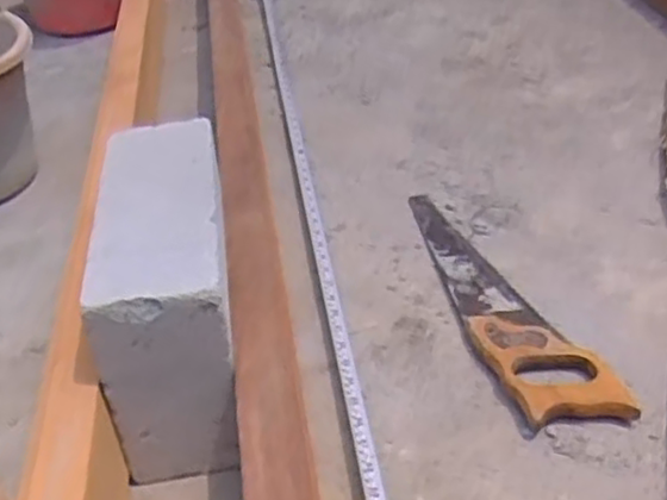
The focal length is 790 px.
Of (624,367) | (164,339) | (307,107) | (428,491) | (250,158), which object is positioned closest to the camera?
(164,339)

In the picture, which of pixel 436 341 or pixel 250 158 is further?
pixel 250 158

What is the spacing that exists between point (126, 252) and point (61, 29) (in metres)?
1.173

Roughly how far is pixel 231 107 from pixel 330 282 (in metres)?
0.295

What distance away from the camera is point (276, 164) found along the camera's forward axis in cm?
111.0

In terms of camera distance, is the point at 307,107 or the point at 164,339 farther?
the point at 307,107

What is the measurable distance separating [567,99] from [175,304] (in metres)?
0.899

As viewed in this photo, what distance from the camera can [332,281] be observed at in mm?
868

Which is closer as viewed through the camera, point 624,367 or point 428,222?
point 624,367

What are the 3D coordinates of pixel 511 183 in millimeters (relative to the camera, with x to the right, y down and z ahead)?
(239, -89, 1047)

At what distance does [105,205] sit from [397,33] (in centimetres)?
98.9

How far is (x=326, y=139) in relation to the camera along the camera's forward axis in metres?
1.145

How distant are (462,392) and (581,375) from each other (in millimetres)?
113

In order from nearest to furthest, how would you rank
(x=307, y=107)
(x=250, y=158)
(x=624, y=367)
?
1. (x=624, y=367)
2. (x=250, y=158)
3. (x=307, y=107)

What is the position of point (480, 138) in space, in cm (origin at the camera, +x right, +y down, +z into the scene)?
(21.9, -16.6, 116.0)

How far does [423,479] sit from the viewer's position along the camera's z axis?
668mm

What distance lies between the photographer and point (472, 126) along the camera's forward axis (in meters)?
1.190

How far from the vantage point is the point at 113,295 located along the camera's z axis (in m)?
0.562

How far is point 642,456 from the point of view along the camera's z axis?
2.203 feet

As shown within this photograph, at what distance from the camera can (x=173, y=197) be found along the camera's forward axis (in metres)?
0.666

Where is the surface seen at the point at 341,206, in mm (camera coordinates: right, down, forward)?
(10, -57, 1034)

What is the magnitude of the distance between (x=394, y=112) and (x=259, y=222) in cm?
53.7

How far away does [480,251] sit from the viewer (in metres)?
0.919
